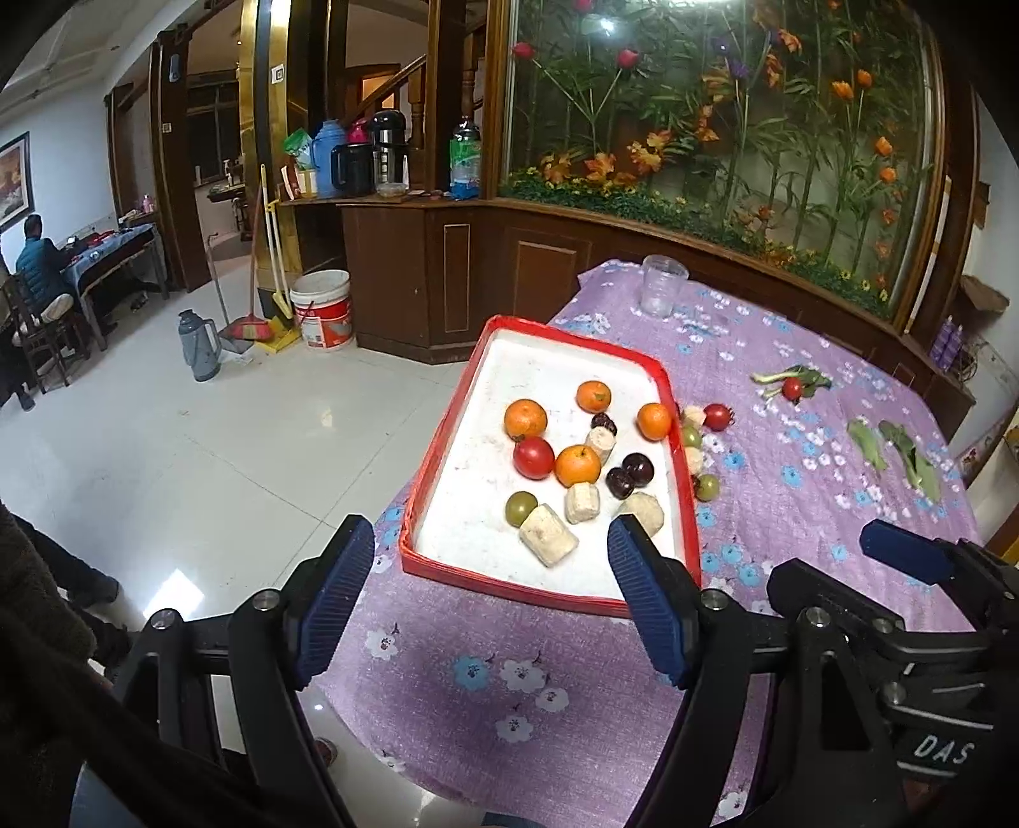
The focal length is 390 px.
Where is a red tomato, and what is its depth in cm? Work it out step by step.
Pixel: (532, 455)
Opposite edges: (522, 441), (545, 476)
Size in pixels = sqrt((545 - 522)^2 + (476 - 441)^2) = 42 px
Actual size: about 3.3 cm
Distance from the camera = focal length * actual size / size in pixels = 390 * 3.3 / 42 = 30.6 cm
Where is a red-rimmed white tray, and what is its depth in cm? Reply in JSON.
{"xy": [458, 539], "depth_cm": 26.3}
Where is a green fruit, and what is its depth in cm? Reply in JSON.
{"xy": [521, 504], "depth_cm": 26.6}
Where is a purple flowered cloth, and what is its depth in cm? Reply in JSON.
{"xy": [539, 714], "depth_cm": 17.6}
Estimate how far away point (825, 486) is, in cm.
31.6
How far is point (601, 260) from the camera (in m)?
1.337
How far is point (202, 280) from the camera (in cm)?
263.3
